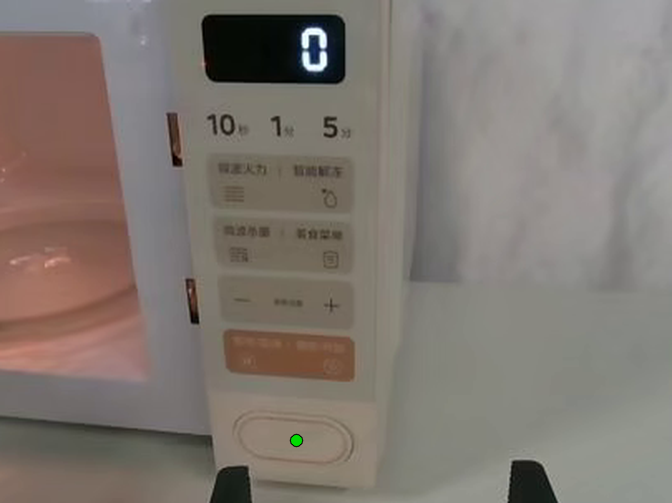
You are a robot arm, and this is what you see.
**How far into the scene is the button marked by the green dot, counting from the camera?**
about 0.310 meters

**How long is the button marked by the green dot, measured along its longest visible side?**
about 0.056 meters

